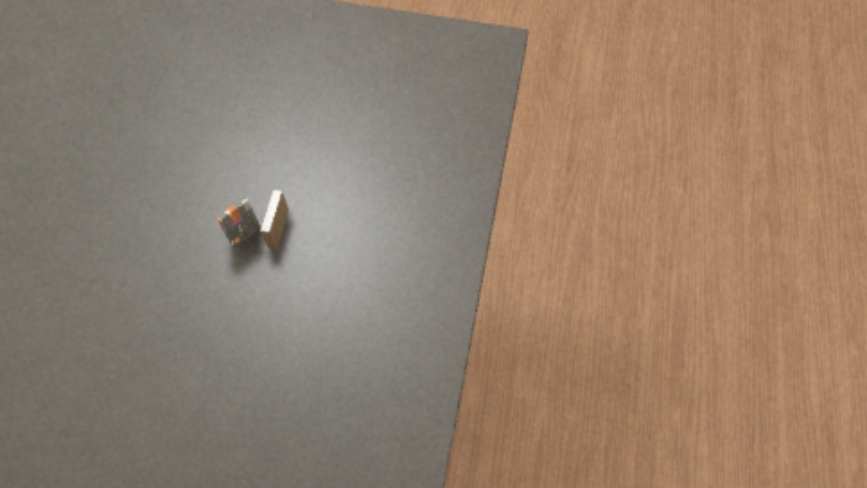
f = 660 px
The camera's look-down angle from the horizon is 59 deg.
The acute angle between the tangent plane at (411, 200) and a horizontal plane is 0 deg.
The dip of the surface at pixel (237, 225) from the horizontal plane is 90 deg.
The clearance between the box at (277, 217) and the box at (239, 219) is 1.6 cm.
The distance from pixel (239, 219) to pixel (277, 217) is 4.3 cm.
